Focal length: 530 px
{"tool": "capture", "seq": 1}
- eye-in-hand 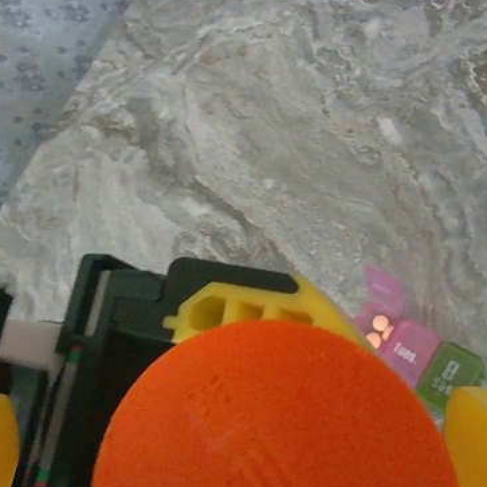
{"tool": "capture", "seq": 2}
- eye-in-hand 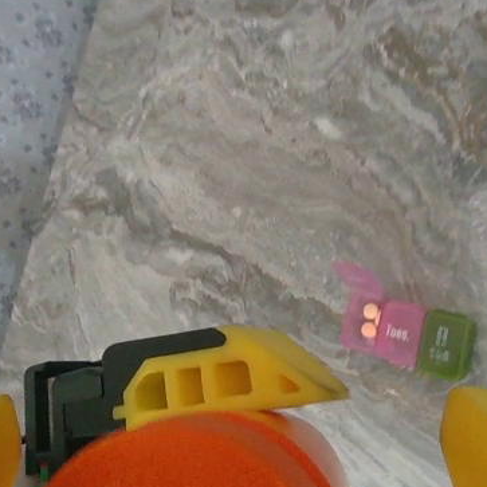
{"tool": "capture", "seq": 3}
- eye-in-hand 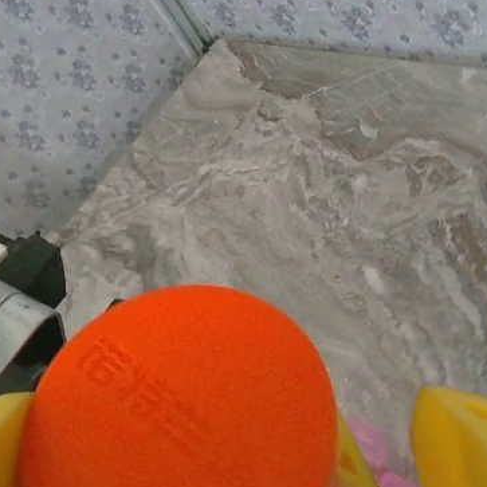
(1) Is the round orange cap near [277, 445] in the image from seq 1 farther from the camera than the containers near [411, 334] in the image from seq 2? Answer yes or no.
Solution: no
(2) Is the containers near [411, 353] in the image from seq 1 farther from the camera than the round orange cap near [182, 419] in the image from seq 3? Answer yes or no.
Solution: yes
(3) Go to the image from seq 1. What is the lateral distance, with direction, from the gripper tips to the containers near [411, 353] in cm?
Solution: right: 12.1
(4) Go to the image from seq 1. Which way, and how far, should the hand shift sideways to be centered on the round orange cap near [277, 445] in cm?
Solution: right: 0.6
